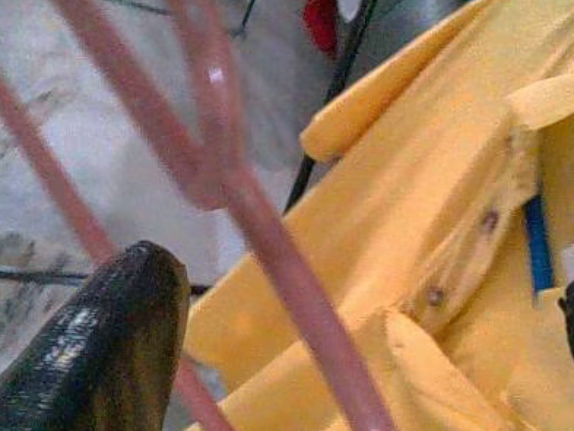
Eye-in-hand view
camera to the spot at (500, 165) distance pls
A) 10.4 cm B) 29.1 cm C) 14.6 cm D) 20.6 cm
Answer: B) 29.1 cm
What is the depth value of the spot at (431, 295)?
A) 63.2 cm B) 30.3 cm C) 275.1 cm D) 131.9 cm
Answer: B) 30.3 cm
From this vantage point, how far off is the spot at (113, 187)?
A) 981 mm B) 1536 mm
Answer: A) 981 mm
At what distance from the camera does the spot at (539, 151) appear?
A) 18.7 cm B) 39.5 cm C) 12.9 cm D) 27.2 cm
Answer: D) 27.2 cm
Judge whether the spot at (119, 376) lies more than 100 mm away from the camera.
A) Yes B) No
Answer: B) No
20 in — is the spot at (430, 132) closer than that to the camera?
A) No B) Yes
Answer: B) Yes
